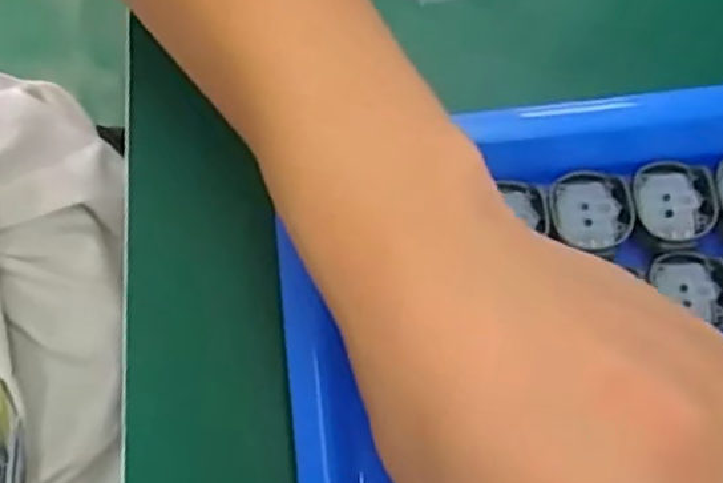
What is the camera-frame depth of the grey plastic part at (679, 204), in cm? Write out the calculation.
Edges: (634, 203), (716, 203)
Physical size across the line of sight ≈ 2.6 cm
Apparent size = 716 - 634 = 82 px
Focal length ≈ 860 px
Distance from the camera = focal length * physical size / apparent size = 860 * 2.6 / 82 = 27.3 cm
